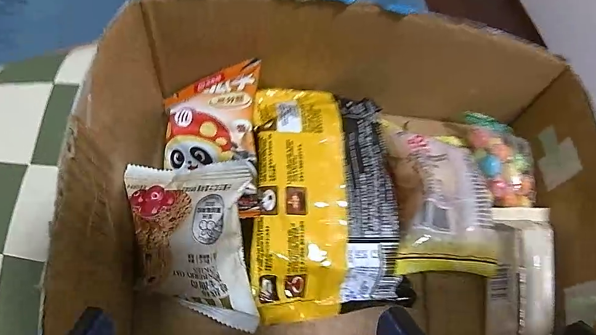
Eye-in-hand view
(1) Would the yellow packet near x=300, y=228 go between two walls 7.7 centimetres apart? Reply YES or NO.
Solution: YES
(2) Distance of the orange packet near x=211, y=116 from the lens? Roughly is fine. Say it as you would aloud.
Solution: Twenty-two centimetres
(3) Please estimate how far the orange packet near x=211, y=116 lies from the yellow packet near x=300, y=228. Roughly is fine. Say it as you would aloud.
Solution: Eight centimetres
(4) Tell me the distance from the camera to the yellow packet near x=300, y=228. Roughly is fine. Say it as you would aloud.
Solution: Twenty-one centimetres
